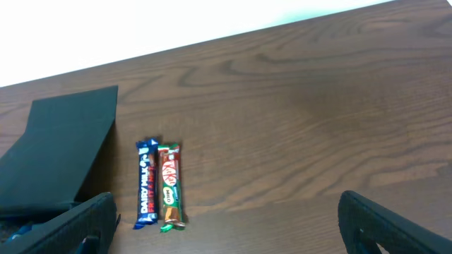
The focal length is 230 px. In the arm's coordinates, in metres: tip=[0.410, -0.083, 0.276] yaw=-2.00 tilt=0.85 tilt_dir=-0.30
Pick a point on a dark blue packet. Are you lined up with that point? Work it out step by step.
Dark blue packet: at (146, 145)
Where the gripper would land if it went straight down: (251, 222)
Offset right in the image ≈ -0.179 m
Offset up in the image ≈ 0.126 m
Image right, in the arm's axes = (cos(yaw), sin(yaw)) = (cos(-2.00), sin(-2.00)) = (-0.416, -0.909)
Image up, in the arm's axes = (-sin(yaw), cos(yaw)) = (0.909, -0.416)
Move = offset right × image right + offset up × image up = -0.179 × (-0.416, -0.909) + 0.126 × (0.909, -0.416) = (0.189, 0.110) m
New position = tip + move = (0.410, -0.083) + (0.189, 0.110) = (0.599, 0.027) m
Distance to move = √(0.189² + 0.110²) = 0.219 m
Lined up (within 0.02 m)? 0.219 ≥ 0.02, so no
